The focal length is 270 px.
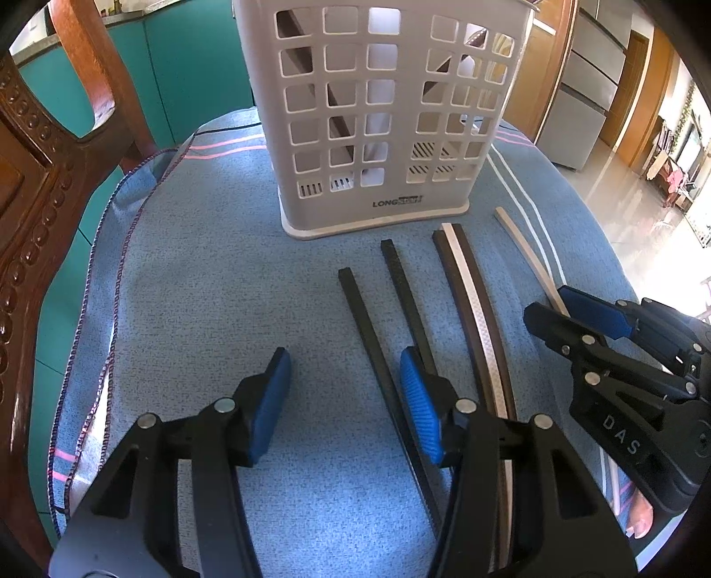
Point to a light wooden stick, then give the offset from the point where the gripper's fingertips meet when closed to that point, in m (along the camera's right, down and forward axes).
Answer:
(525, 245), offset (0.124, -0.064, 0.025)

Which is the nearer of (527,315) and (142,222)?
(527,315)

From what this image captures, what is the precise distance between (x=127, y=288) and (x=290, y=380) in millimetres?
114

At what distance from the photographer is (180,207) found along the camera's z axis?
16.3 cm

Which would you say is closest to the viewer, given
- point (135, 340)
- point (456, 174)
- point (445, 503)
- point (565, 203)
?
point (445, 503)

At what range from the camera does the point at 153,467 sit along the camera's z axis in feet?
0.149

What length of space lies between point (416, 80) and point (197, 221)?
6.09 inches

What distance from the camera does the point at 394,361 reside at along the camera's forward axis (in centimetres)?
12.3

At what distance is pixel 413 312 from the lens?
0.135m

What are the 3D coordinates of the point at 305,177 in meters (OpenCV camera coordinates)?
(-0.020, -0.056, 0.131)

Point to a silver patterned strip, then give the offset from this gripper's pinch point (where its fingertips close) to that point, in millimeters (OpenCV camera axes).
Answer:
[467,284], offset (68, -36, 9)

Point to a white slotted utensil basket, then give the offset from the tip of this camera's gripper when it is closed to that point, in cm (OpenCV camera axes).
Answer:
[381,205], offset (2.3, -8.5, 3.0)

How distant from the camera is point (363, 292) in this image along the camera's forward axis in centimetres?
14.3

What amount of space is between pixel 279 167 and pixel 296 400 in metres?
0.111

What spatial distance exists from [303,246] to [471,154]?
117 mm

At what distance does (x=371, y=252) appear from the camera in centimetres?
15.8

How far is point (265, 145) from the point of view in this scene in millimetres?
208

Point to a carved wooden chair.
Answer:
[40,187]

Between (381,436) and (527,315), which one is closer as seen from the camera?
(381,436)

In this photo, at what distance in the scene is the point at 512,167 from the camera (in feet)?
0.638

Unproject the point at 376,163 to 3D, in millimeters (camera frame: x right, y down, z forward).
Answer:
(17, -65, 132)
